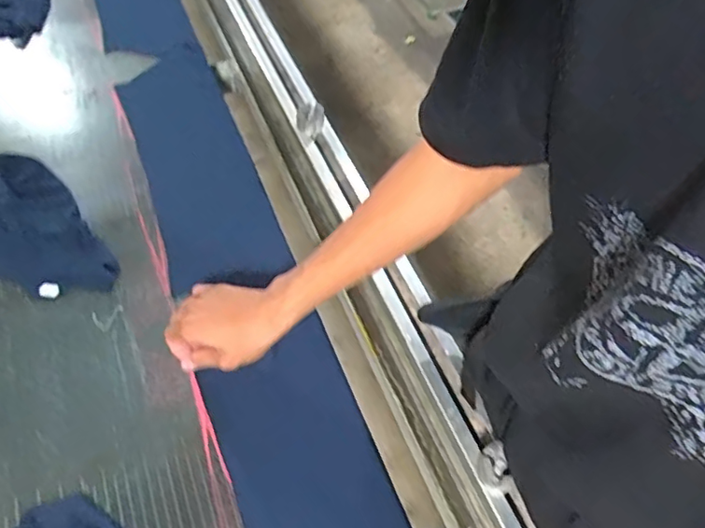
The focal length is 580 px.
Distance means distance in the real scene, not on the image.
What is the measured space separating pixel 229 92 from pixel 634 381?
81.6cm

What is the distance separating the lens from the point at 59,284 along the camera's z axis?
66.2 cm

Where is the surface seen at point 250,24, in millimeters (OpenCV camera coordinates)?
(-174, -407, 959)

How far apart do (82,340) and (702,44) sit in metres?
0.62

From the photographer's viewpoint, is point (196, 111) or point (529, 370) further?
point (196, 111)

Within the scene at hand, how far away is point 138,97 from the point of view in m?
0.86

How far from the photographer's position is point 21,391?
1.939ft

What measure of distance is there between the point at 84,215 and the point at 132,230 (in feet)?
0.20

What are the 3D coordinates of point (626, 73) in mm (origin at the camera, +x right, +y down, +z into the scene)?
(132, -93, 283)

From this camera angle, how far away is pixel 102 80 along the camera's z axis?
87.5cm

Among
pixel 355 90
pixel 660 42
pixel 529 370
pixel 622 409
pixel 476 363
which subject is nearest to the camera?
pixel 660 42

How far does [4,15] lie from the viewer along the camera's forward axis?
2.938 ft

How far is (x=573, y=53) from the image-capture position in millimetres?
307

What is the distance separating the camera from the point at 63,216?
705mm

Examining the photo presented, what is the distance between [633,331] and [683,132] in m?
0.10

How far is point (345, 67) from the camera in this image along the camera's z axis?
2098 millimetres

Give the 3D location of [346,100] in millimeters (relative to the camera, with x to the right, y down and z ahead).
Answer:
(-22, -583, 2030)

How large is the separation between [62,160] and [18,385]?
1.053 ft

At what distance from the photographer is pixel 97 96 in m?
0.86

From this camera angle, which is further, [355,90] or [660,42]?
[355,90]

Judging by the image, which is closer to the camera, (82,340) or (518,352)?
(518,352)

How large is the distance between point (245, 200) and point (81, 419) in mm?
560

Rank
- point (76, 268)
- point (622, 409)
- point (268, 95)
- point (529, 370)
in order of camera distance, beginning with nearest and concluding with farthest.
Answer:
point (622, 409), point (529, 370), point (76, 268), point (268, 95)
